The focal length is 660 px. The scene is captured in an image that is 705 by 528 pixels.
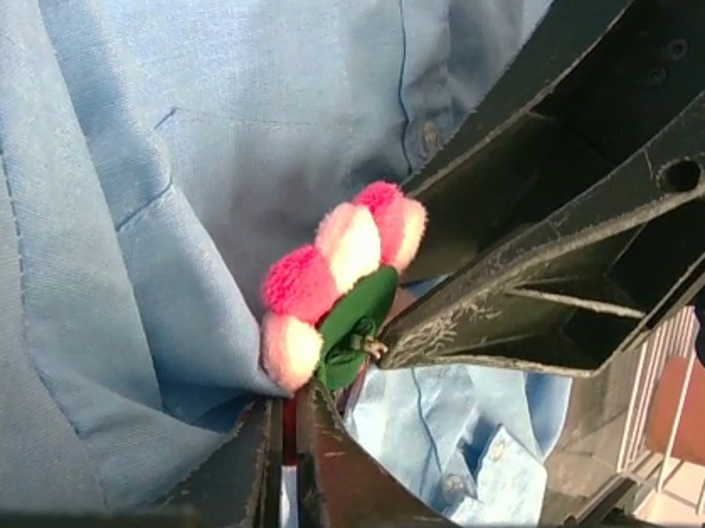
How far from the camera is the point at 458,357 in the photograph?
0.541 feet

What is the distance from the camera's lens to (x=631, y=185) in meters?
0.15

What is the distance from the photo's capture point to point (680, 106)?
170 mm

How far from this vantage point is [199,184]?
141 mm

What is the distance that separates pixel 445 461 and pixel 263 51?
0.16m

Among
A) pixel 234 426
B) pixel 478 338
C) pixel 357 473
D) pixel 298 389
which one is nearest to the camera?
pixel 357 473

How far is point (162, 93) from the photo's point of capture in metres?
0.13

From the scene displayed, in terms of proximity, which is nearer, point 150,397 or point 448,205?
point 150,397

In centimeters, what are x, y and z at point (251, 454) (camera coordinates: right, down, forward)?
(-1.5, 2.9, 9.7)

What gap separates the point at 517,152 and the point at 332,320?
0.07 metres

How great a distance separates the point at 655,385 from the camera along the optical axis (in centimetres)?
55.0

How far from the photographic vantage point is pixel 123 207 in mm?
119

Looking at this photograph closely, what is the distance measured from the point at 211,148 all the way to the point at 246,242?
24 millimetres

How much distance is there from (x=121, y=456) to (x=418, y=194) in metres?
0.09

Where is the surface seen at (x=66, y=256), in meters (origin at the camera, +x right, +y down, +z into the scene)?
(-0.048, -0.001, 0.108)

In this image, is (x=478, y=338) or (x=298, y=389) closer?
(x=298, y=389)

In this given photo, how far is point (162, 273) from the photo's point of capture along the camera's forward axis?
12.1 cm

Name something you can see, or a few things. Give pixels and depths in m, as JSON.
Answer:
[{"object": "blue shirt", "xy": [4, 158], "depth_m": 0.100}]
